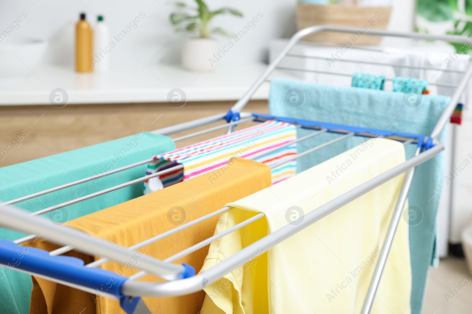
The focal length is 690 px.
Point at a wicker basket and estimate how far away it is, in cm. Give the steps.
Pixel: (344, 20)
Opposite edges: (297, 19), (387, 24)
Apparent size = √((387 - 297)² + (24 - 19)²) = 90 px
Physical size ≈ 31.5 cm
Distance = focal length × physical size / apparent size = 690 × 31.5 / 90 = 241.5 cm
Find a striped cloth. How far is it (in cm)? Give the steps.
Pixel: (224, 152)
Opposite edges: (147, 173), (295, 138)
Apparent size = √((295 - 147)² + (173 - 138)²) = 152 px
Physical size ≈ 29.8 cm
Distance = focal length × physical size / apparent size = 690 × 29.8 / 152 = 135.3 cm
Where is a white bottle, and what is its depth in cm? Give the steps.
Pixel: (101, 46)
Opposite edges: (100, 15), (101, 71)
Apparent size = √((101 - 100)² + (71 - 15)²) = 56 px
Physical size ≈ 20.1 cm
Distance = focal length × physical size / apparent size = 690 × 20.1 / 56 = 247.7 cm
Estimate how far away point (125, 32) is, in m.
2.61
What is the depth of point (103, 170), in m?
1.24
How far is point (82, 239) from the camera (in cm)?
87.6
